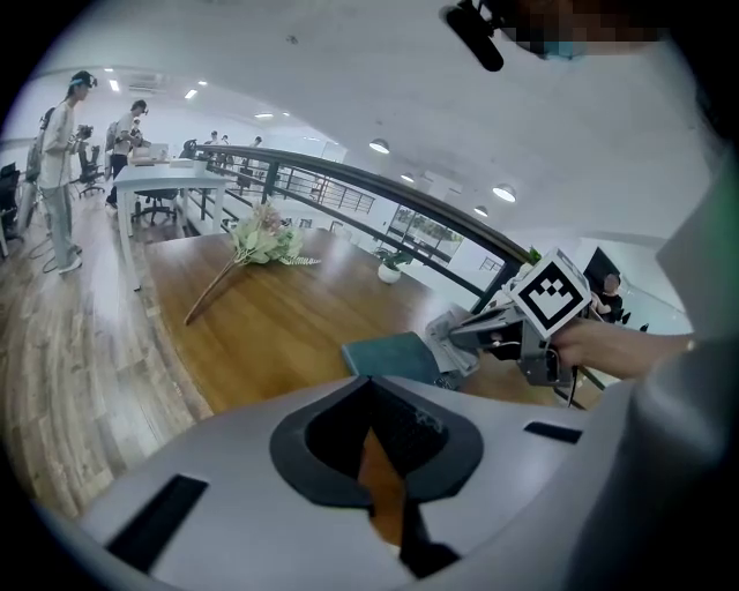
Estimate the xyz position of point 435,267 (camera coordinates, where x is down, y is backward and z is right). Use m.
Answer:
(-0.108, -0.674, 0.271)

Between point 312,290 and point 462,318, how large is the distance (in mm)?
417

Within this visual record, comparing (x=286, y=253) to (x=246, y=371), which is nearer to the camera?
(x=246, y=371)

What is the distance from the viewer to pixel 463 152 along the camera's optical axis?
3.034 metres

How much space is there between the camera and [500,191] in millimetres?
2652

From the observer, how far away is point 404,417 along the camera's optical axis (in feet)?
0.230

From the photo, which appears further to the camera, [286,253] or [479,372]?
[286,253]

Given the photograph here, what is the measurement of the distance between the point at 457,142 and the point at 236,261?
4718 millimetres

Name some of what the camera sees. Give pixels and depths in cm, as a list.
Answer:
- notebook (393, 357): 23.1 cm

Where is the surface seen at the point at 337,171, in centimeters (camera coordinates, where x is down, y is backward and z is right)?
(-55.1, -68.6, -13.8)

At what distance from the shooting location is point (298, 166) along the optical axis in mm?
774

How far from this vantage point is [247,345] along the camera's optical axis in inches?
6.77

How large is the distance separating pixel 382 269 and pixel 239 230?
33.9 cm

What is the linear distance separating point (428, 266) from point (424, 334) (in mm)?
422

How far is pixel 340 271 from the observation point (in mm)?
416

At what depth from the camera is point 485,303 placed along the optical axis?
0.617 meters

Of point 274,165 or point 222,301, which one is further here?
point 274,165

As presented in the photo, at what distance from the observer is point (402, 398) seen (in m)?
0.074
